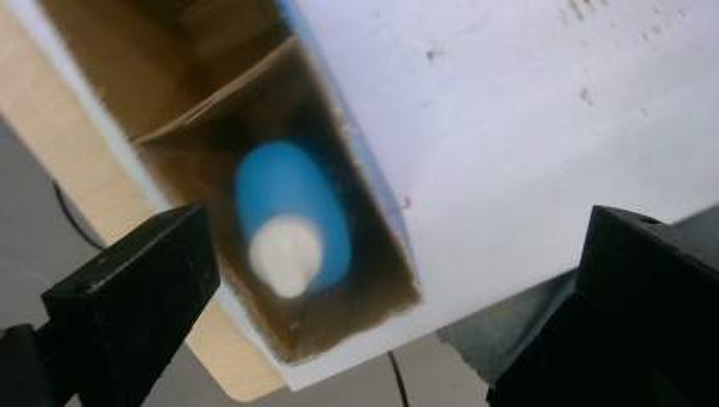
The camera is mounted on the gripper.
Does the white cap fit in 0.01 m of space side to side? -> No
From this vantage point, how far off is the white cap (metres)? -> About 0.157 m
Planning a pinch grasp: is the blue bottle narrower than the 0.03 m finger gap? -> No
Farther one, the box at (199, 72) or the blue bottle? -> The box
